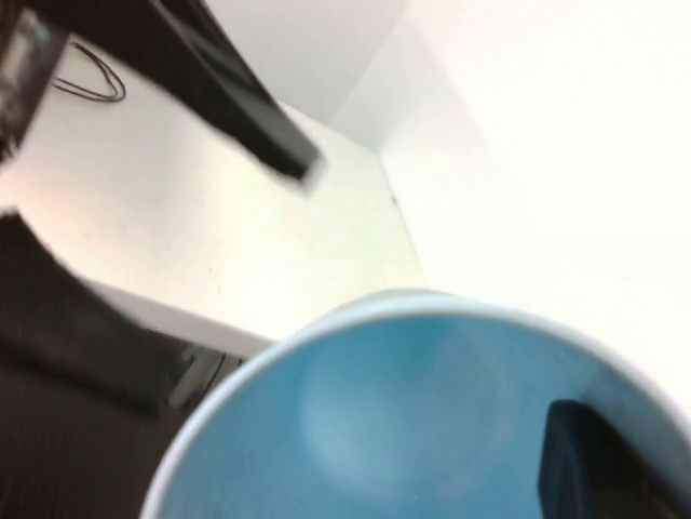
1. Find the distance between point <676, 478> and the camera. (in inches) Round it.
4 inches
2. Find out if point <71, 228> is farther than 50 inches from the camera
no
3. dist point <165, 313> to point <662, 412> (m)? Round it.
0.52 metres
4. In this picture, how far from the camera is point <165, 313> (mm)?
588 millimetres
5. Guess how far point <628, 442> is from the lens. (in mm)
97 millimetres
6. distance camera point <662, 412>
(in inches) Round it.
4 inches
